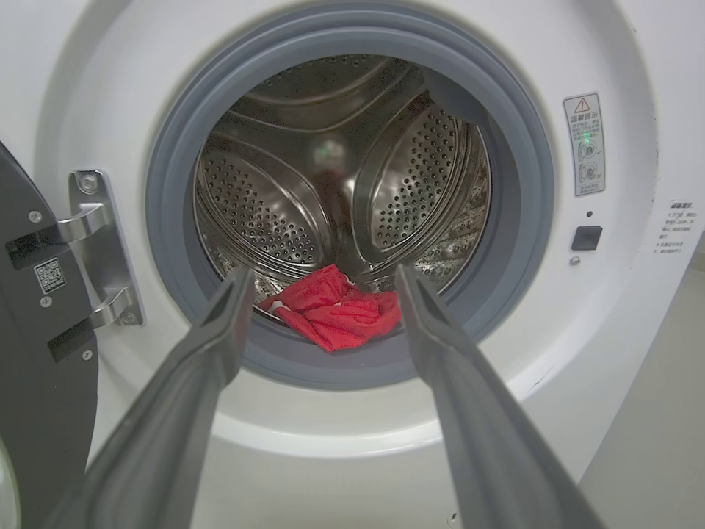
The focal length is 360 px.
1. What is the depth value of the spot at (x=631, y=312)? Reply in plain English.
It's 13.8 in away.
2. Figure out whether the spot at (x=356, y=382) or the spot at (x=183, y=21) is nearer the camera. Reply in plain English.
The nearer one is the spot at (x=183, y=21).
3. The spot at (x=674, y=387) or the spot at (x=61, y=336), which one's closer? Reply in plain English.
It's the spot at (x=61, y=336).
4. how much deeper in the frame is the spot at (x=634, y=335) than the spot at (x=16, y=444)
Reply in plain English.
It's 5.6 in farther away.
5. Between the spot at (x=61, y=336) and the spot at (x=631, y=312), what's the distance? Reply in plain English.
Just about 19.2 in.
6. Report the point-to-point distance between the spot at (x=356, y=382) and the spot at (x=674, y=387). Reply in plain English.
They're about 33.2 in apart.
